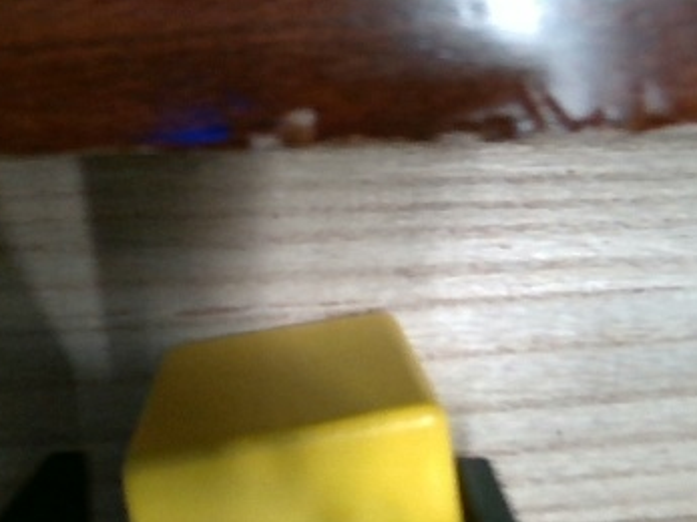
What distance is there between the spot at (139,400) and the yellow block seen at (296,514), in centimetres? 5.9 cm
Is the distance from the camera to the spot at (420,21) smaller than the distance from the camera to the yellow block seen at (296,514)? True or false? True
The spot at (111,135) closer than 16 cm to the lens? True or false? True
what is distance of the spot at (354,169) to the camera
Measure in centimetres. 16.0 cm
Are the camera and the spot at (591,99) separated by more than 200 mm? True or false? False
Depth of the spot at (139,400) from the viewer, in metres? 0.165 m
